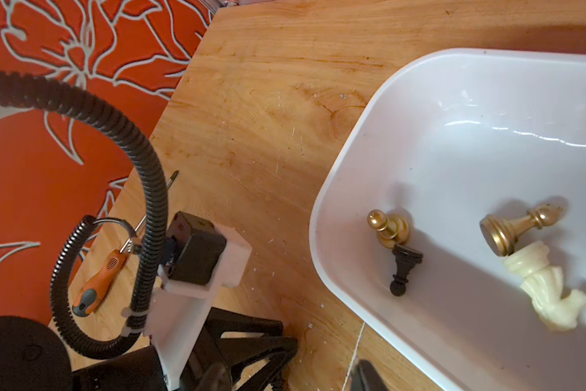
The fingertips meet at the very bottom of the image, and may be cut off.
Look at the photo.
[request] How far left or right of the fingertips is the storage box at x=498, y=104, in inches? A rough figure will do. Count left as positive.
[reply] -5
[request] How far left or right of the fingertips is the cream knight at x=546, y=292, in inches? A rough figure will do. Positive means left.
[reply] -5
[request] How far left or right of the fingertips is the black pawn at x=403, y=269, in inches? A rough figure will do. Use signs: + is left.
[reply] -3
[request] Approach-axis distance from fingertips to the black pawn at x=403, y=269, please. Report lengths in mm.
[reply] 127
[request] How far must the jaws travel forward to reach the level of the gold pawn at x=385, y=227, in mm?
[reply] 142
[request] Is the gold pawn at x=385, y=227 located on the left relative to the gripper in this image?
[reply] no
